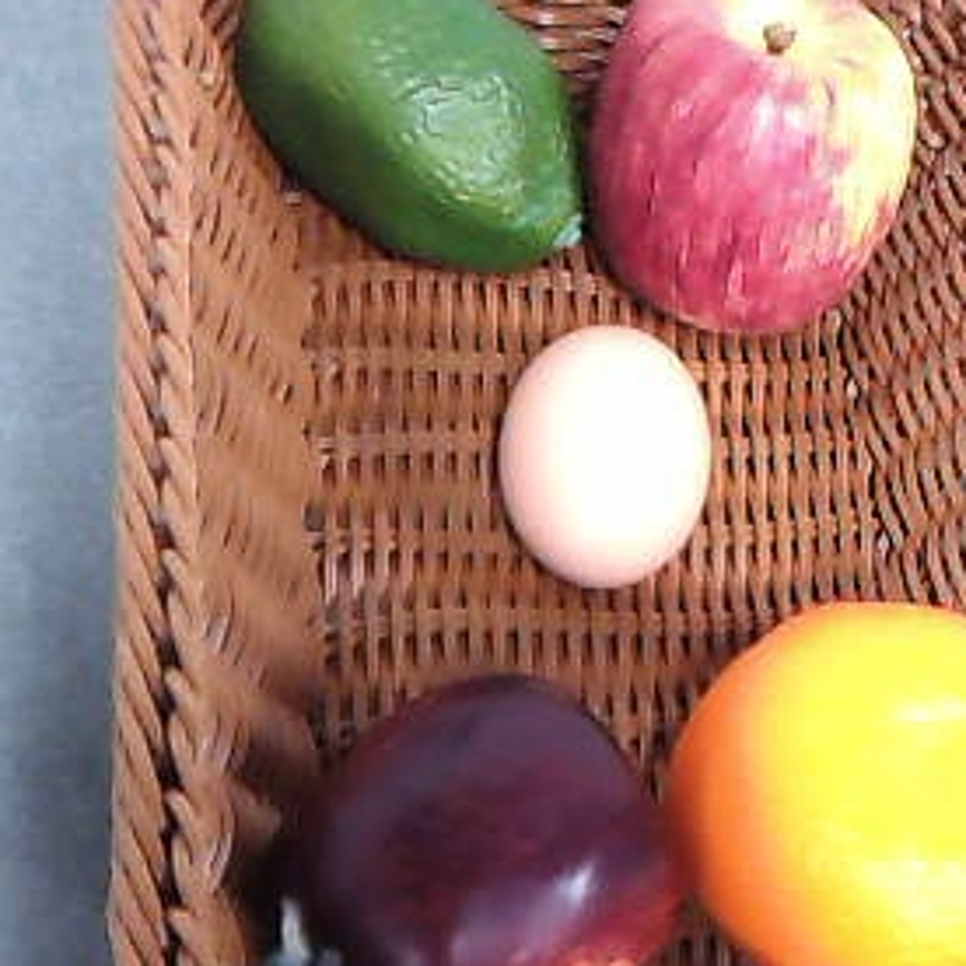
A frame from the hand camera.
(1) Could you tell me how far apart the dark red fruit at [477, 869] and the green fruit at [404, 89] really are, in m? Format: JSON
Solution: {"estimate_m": 0.168}
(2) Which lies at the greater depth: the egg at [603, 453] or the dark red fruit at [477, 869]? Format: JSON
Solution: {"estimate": "egg"}
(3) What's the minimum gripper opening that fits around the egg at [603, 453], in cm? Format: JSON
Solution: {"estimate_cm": 4.3}
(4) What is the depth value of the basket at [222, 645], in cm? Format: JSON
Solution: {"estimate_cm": 26.8}
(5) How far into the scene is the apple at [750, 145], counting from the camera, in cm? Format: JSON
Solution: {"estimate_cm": 32.0}
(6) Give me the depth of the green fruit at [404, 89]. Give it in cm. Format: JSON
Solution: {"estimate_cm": 32.3}
